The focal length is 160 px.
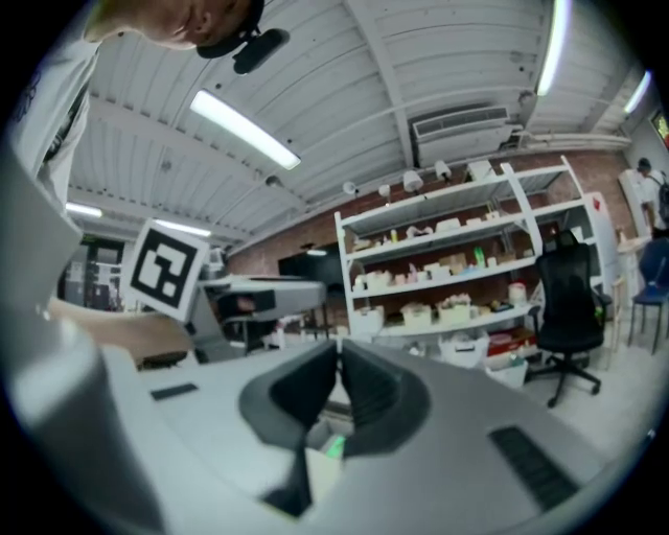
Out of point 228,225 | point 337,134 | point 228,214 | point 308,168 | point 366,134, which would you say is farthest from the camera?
point 228,225

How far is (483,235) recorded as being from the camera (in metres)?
1.48

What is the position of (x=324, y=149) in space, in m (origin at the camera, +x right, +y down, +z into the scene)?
(-0.183, -1.522, 1.842)

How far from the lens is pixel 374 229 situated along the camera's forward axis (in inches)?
84.39

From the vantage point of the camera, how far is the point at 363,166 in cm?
225.4

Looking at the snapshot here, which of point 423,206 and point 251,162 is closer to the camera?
point 423,206

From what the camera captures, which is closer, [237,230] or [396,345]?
[396,345]

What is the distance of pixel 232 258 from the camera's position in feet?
14.38

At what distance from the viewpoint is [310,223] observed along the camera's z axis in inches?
115.63

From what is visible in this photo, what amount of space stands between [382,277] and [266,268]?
2824mm

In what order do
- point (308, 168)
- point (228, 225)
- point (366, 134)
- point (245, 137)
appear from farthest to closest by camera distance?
point (228, 225), point (308, 168), point (366, 134), point (245, 137)

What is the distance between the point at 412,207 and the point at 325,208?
160.2cm

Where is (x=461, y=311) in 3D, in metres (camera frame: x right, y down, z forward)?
(1.047, 0.415, 1.105)

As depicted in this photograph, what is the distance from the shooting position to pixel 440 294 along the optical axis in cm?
171.1

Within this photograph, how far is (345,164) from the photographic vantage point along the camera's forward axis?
216.7cm

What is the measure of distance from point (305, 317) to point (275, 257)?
4.999 ft

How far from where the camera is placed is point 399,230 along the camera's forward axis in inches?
81.95

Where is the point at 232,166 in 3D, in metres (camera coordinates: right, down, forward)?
(-1.376, -1.259, 1.632)

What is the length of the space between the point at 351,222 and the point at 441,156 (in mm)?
1570

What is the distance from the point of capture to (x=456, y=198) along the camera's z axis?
1402 millimetres

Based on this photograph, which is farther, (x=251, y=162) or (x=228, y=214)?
(x=228, y=214)

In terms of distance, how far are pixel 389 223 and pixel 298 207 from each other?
5.740 feet

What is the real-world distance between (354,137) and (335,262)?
65.74 inches
